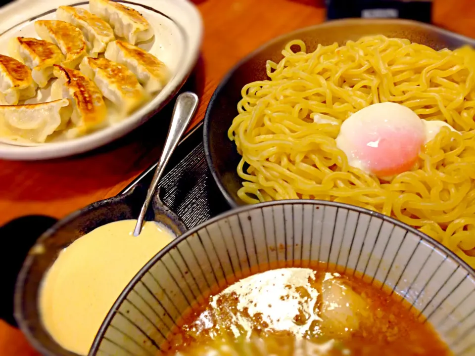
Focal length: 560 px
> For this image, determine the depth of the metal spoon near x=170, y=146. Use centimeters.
30.8
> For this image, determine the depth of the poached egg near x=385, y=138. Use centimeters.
29.1
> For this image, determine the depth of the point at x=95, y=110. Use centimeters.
33.1
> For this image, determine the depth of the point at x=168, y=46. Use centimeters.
38.2
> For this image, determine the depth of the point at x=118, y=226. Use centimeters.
28.2
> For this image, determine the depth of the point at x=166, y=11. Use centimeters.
39.4
